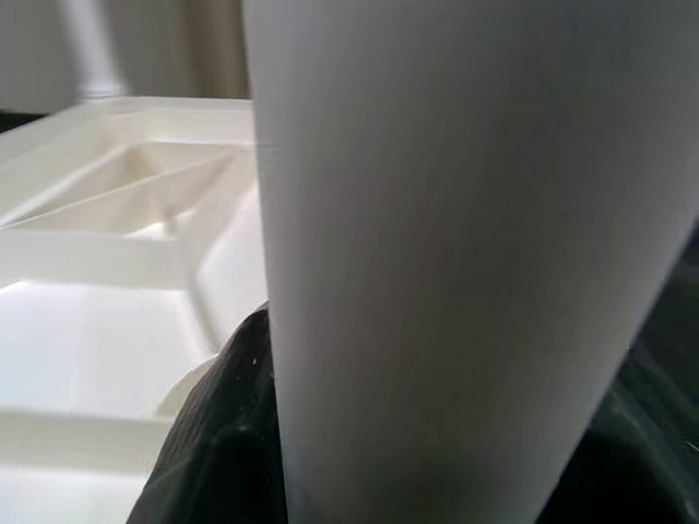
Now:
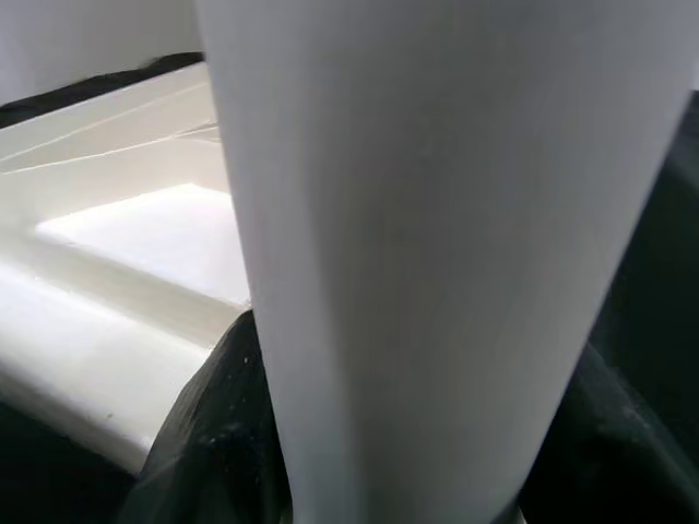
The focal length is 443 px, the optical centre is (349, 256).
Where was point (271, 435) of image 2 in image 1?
on the gripper
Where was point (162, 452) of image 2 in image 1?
on the gripper
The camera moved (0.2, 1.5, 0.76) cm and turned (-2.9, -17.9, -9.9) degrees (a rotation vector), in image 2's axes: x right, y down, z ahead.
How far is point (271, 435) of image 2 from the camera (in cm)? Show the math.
In image 1: it moves with the camera, so can't triangulate
Estimated depth ≈ 5.8 cm
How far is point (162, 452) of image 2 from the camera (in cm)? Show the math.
In image 1: it moves with the camera, so can't triangulate
Estimated depth ≈ 5.6 cm
